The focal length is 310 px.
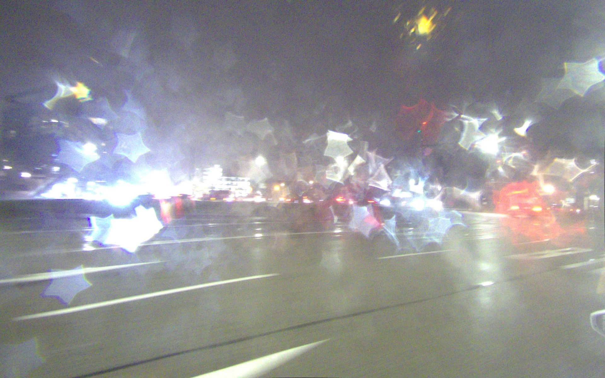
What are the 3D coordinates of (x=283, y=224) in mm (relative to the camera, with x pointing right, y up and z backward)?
(-893, -1319, -12832)

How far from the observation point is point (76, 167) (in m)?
16.0

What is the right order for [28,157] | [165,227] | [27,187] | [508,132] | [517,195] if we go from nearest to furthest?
1. [165,227]
2. [508,132]
3. [517,195]
4. [28,157]
5. [27,187]

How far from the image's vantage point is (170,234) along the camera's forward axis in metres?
9.29

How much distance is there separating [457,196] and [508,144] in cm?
3669

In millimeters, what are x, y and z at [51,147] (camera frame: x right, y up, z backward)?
(-46096, 7702, -56478)

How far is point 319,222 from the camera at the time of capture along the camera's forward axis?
14.4 metres

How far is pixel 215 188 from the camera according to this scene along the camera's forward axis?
6189 cm

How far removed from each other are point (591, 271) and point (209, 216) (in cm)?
1329

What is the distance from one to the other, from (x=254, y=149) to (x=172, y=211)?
23169 mm

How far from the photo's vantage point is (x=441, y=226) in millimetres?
14255

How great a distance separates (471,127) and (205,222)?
73.0 ft

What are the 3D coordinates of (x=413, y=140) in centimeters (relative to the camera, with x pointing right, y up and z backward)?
(945, 425, -2697)

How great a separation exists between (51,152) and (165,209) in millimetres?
56392

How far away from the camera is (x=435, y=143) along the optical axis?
2634cm

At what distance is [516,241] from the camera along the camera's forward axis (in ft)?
34.5

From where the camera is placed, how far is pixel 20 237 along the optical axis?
799cm

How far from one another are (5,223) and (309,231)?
403 inches

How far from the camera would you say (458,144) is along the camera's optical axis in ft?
83.8

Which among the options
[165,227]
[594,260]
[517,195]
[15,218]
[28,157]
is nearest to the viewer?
[594,260]

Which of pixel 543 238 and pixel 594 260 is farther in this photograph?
pixel 543 238

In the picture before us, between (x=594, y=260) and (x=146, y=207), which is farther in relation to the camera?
(x=146, y=207)
